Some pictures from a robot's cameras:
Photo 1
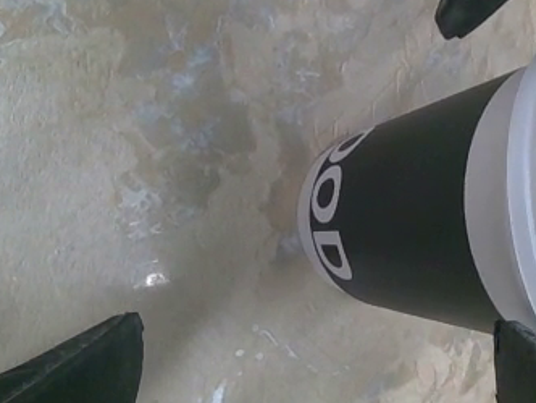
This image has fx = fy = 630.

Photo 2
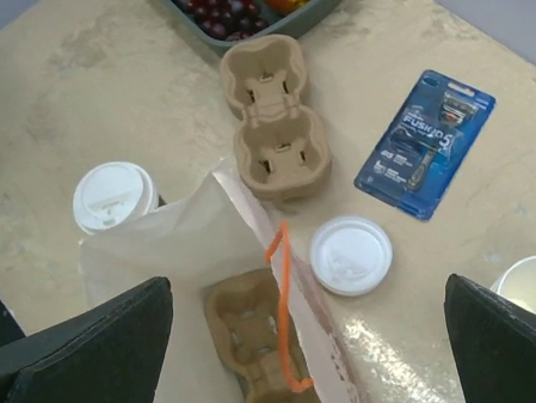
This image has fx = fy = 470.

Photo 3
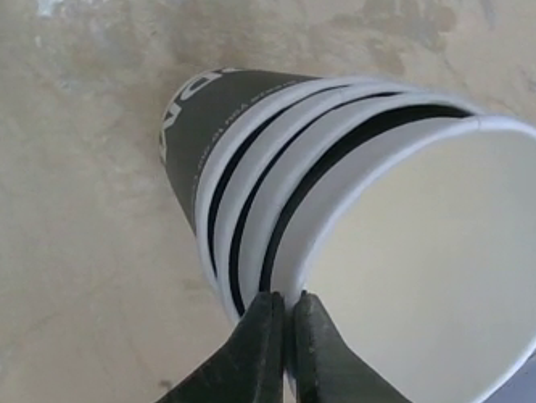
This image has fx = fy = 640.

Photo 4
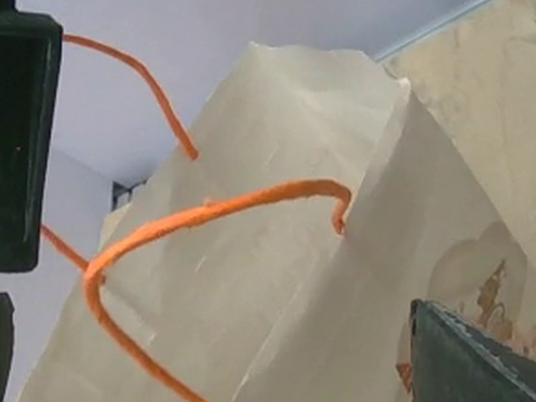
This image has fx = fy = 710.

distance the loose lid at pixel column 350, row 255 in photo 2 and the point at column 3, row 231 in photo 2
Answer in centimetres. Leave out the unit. 46.0
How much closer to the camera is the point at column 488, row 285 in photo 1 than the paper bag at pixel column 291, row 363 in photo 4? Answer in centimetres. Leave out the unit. 9.7
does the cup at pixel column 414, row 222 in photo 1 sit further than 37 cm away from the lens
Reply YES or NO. NO.
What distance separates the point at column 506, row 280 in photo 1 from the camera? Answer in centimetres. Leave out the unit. 13.7
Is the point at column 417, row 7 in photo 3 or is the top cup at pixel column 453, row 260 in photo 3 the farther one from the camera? point at column 417, row 7 in photo 3
